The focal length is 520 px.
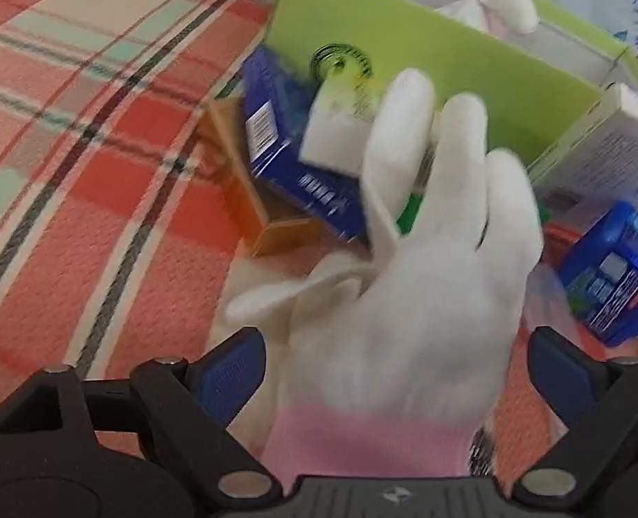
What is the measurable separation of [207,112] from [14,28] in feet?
0.531

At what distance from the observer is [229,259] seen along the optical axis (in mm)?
221

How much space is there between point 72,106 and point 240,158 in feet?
0.342

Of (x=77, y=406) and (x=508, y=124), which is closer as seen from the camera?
(x=77, y=406)

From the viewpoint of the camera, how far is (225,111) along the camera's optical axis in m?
0.242

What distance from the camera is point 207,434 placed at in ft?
0.250

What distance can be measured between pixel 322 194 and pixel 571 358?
0.388 ft

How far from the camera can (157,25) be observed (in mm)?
309

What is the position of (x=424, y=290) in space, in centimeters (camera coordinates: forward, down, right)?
(13.0, 0.8, 2.7)

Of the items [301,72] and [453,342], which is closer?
[453,342]

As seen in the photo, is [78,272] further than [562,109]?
No

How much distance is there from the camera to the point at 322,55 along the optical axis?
27.0 cm

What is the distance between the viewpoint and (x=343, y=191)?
20.1cm

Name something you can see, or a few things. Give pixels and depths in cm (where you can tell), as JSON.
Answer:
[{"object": "lime-green open box", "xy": [417, 46], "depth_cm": 25.4}, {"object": "pink cuff", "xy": [368, 444]}]

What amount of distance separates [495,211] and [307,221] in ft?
0.333

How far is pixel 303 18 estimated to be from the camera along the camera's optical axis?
0.254 metres

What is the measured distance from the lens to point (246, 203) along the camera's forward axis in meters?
0.220

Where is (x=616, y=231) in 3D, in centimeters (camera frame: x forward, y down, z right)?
(23.4, -1.2, 15.2)
